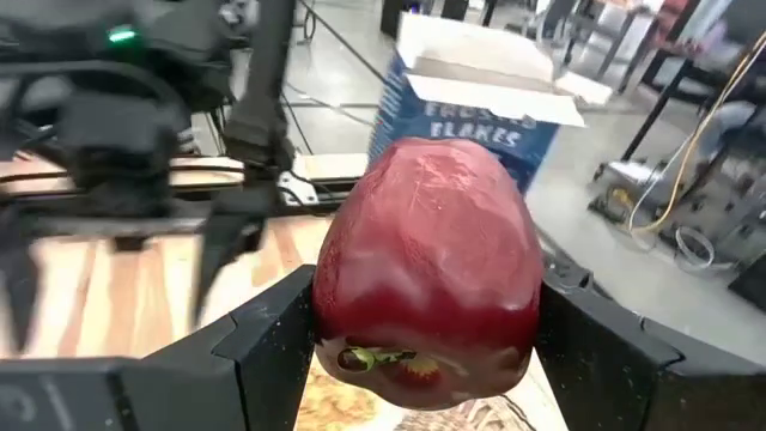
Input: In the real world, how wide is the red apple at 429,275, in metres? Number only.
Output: 0.052
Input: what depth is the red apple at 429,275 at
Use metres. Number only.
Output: 0.083
